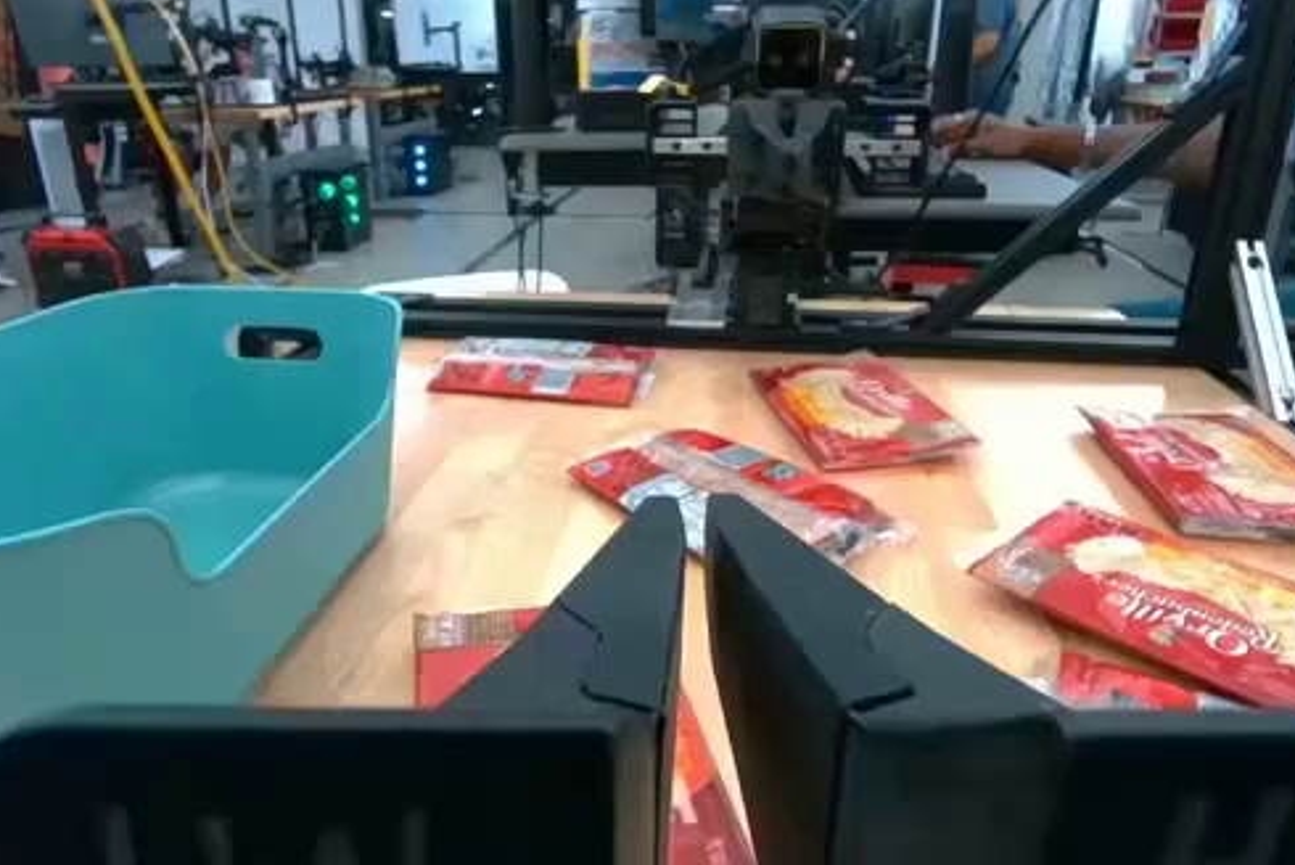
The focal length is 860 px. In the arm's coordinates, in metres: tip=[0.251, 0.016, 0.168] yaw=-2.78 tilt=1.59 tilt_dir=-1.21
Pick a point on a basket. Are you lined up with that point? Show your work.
Basket: at (59, 485)
Going straight down, the gripper lands: below the image
Gap right in the image ≈ -0.305 m
Gap up in the image ≈ 0.304 m
Image right, in the arm's axes = (cos(yaw), sin(yaw)) = (cos(-2.78), sin(-2.78)) = (-0.935, -0.354)
Image up, in the arm's axes = (-sin(yaw), cos(yaw)) = (0.354, -0.935)
Move = gap right × image right + gap up × image up = -0.305 × (-0.935, -0.354) + 0.304 × (0.354, -0.935) = (0.393, -0.176) m
Goal = tip + move = (0.251, 0.016) + (0.393, -0.176) = (0.644, -0.160) m
Distance to move = √(0.393² + (-0.176)²) = 0.431 m
Lined up (within 0.02 m)? 0.431 ≥ 0.02, so no
